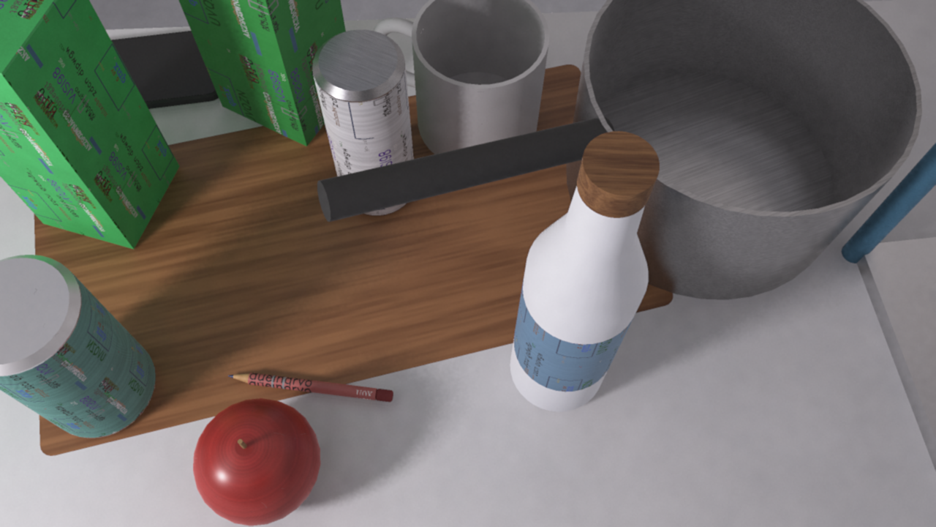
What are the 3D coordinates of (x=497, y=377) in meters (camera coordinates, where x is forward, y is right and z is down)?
(0.517, 0.019, 0.073)

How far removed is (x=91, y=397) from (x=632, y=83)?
432 millimetres

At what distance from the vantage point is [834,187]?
22.75 inches

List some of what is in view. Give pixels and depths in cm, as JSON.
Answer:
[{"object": "bottle", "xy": [585, 277], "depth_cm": 36.3}, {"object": "can", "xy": [364, 102], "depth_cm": 45.4}]

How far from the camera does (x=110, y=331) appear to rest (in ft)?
1.457

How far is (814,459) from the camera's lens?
0.496 meters

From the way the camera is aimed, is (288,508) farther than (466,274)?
No

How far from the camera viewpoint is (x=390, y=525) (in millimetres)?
475

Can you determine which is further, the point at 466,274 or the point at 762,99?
the point at 762,99

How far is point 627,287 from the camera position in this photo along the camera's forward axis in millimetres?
373

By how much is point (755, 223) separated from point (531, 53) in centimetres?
21.0

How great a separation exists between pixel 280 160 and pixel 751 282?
33.8cm

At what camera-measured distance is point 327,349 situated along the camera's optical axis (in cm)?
52.4

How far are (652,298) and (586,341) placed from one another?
0.157 meters

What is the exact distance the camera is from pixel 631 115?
1.993 ft

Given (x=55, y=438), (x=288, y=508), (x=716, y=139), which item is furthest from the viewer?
(x=716, y=139)

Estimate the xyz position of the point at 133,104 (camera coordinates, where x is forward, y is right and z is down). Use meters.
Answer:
(0.509, -0.210, -0.100)

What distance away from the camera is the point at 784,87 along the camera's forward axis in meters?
0.601
